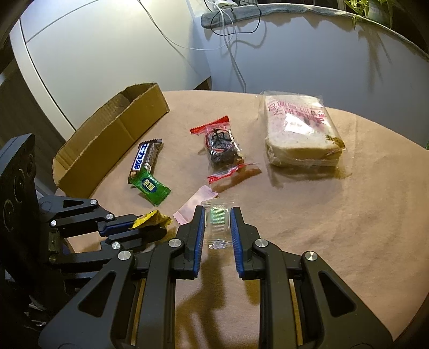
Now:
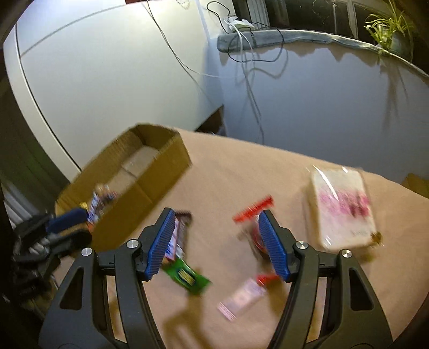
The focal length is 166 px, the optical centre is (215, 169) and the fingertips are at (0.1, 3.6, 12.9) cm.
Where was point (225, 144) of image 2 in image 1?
[198, 93]
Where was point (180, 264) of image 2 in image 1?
[145, 175]
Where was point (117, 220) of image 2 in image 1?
[101, 152]
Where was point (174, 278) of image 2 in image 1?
[138, 186]
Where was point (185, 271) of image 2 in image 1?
[149, 180]
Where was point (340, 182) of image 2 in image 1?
[292, 100]
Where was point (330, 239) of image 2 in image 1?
[280, 139]
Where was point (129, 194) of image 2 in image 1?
[111, 128]
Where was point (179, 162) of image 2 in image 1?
[158, 106]
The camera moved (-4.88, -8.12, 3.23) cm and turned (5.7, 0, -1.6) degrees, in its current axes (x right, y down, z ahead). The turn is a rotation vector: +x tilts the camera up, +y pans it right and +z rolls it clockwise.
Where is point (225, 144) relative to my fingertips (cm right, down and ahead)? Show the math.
Match in image 1: (198, 93)
Lens distortion: too large to triangulate
Depth by eye ≈ 30.4 cm
Right of the camera = (x - centre x) × depth / focal length = (225 - 215) × 30.4 / 166 = 1.8 cm
Down from the camera = (y - centre y) × depth / focal length = (144 - 169) × 30.4 / 166 = -4.6 cm
From the fingertips = (right, down, depth) - fingertips = (1.8, -4.6, 30.4) - (0.1, 3.6, 12.9) = (1.7, -8.2, 17.5) cm
If I closed now, would that point be between the fingertips? no
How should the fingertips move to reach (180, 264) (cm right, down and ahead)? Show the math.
Match in image 1: (145, 175)
Lens distortion: too large to triangulate
Depth by eye ≈ 15.6 cm
Right of the camera ≈ -3.9 cm
Down from the camera ≈ 10.3 cm
From the fingertips = (right, down, depth) - fingertips = (-3.9, 10.3, 15.6) - (0.1, 3.6, 12.9) = (-4.0, 6.7, 2.7) cm
If I closed now, would that point be between the fingertips? no
